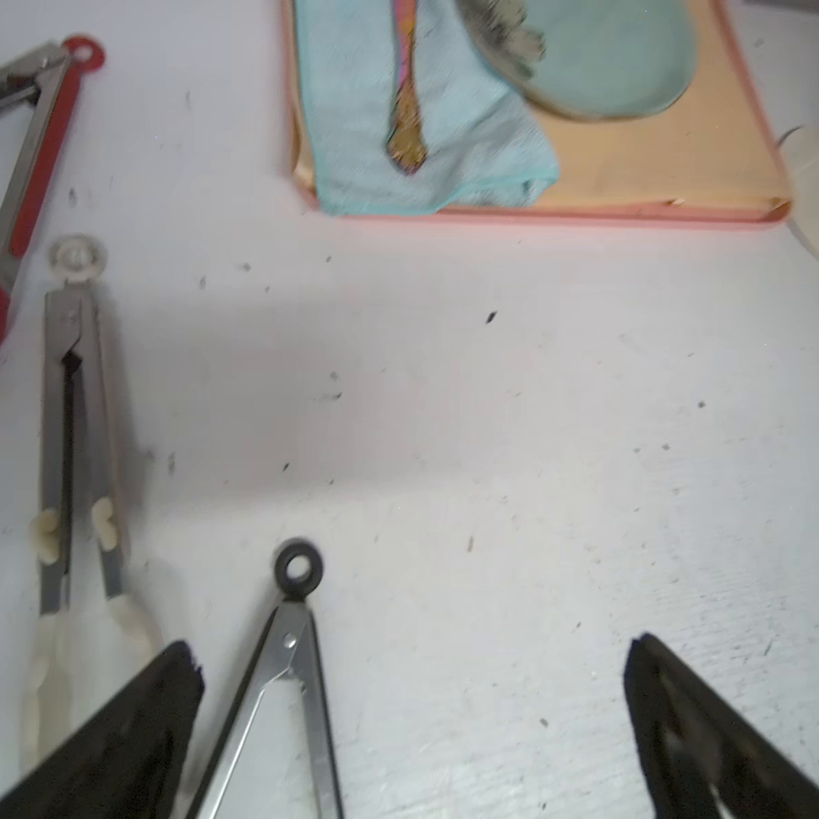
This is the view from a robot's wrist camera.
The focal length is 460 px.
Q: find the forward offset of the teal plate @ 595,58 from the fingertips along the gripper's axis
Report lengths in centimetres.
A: roughly 35.9 centimetres
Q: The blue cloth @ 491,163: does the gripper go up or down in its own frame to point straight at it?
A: up
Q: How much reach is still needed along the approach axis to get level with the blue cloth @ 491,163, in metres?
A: roughly 0.240 metres
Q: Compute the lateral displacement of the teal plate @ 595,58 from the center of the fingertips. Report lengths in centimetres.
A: 14.6 centimetres to the right
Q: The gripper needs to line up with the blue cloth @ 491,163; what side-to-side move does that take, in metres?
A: 0.052 metres to the right
